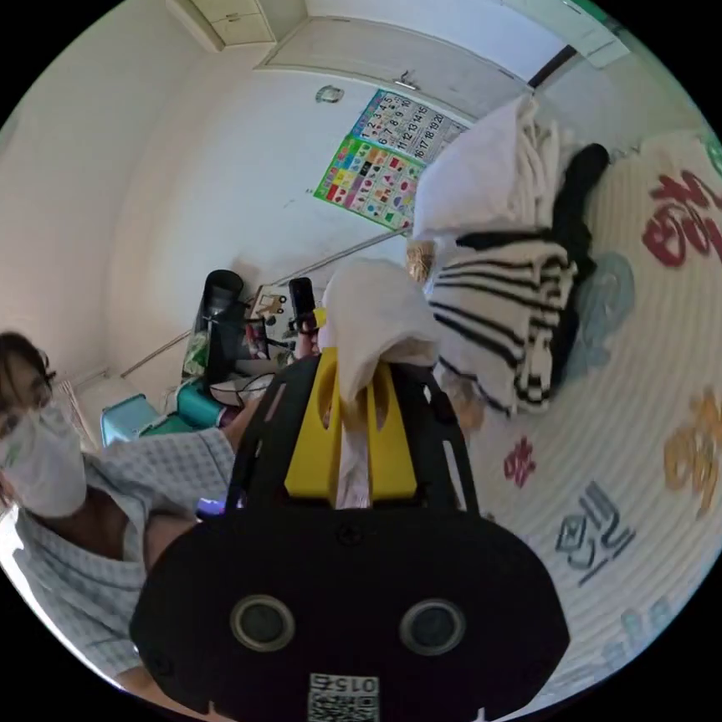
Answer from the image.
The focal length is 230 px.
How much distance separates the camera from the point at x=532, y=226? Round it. 17 centimeters from the camera.
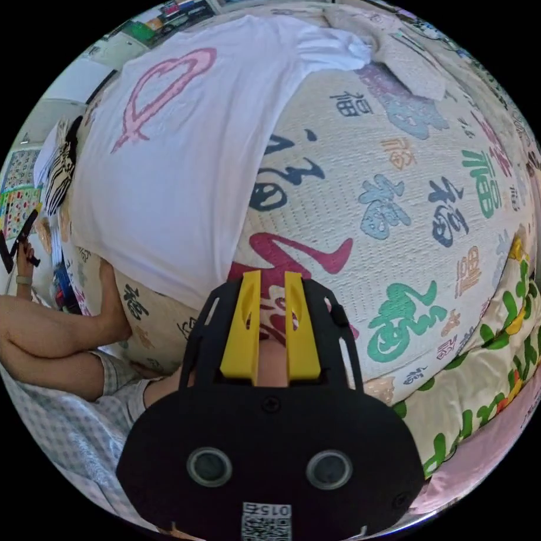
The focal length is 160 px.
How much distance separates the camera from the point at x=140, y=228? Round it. 21 centimeters from the camera.
